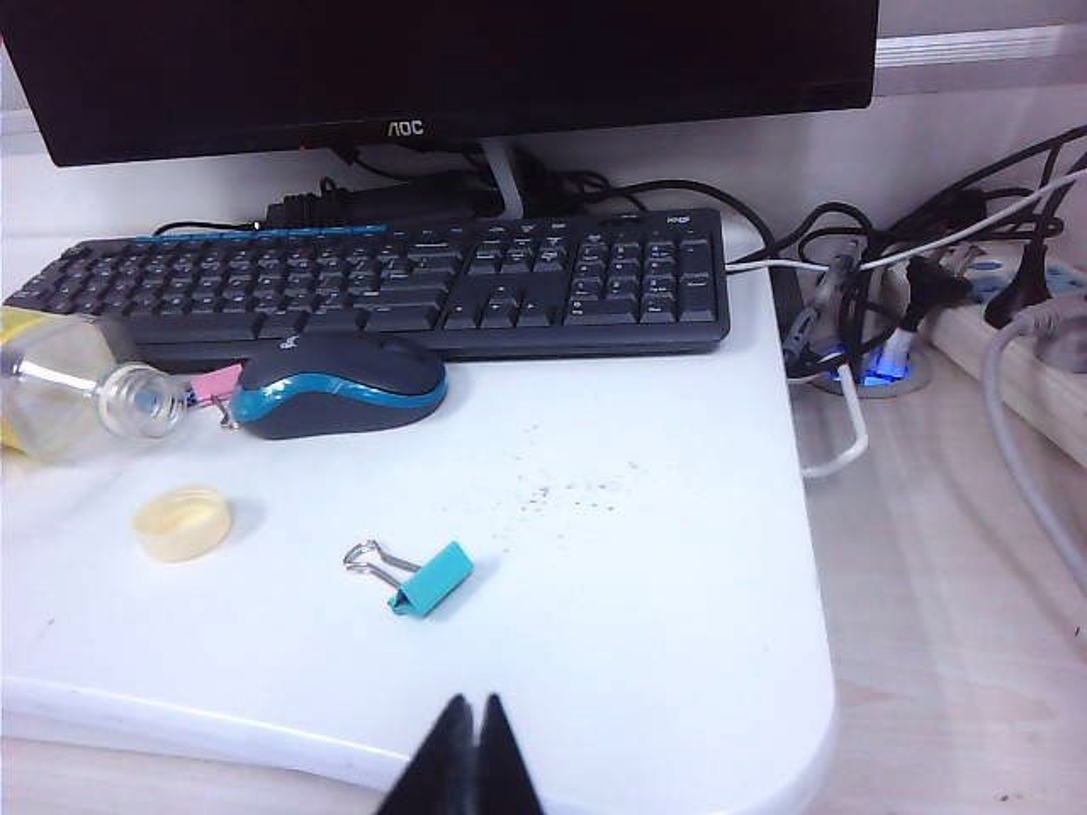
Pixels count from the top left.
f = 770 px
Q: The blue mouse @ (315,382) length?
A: ~0.092 meters.
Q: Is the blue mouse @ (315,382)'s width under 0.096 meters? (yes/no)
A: Yes.
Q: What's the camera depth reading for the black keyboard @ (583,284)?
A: ~0.410 meters.
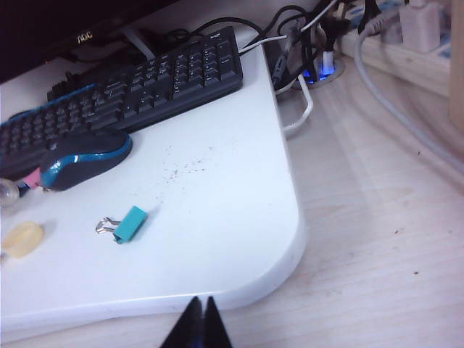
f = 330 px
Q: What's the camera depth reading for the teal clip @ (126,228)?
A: ~0.236 meters.
